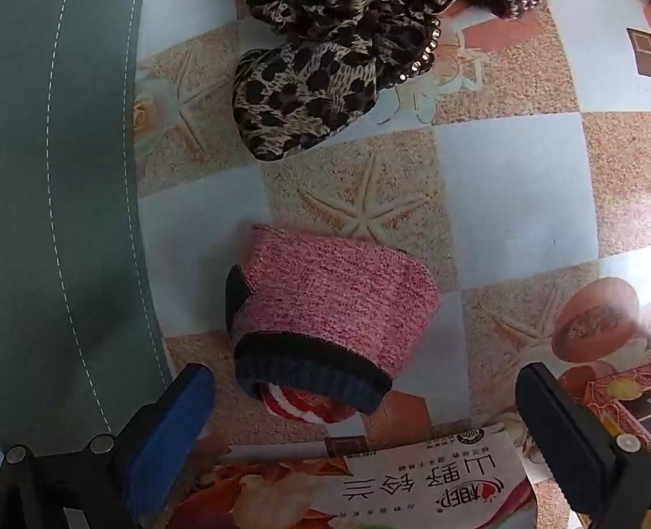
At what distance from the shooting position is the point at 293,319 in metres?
0.10

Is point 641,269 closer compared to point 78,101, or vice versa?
point 78,101

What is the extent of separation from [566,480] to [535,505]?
41mm

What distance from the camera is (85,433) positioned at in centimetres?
9.3

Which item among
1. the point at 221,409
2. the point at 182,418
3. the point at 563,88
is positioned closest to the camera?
the point at 182,418

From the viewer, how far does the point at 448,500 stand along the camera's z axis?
106mm

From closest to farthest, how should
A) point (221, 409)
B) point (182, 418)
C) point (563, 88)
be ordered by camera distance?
1. point (182, 418)
2. point (563, 88)
3. point (221, 409)

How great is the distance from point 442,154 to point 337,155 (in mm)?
39

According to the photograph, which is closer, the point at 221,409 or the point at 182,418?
the point at 182,418

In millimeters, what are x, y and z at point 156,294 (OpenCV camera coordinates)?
(-77, 13, 151)

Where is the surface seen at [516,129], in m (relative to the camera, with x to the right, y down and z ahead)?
(0.072, -0.052, 0.116)

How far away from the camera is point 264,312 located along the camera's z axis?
10.7cm

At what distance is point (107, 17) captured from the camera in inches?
3.99

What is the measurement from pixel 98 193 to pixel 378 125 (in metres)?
0.11

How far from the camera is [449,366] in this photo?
0.14 meters

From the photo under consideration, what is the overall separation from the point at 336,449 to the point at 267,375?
0.272ft

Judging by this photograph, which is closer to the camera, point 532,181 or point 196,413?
point 196,413

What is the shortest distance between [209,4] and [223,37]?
2.1 centimetres

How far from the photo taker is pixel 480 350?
137 millimetres

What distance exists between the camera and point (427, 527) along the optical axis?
97 millimetres

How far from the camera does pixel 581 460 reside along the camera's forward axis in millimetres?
58

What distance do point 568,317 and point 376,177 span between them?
0.10m

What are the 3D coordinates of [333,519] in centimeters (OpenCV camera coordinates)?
(0.0, 9.6, 11.1)
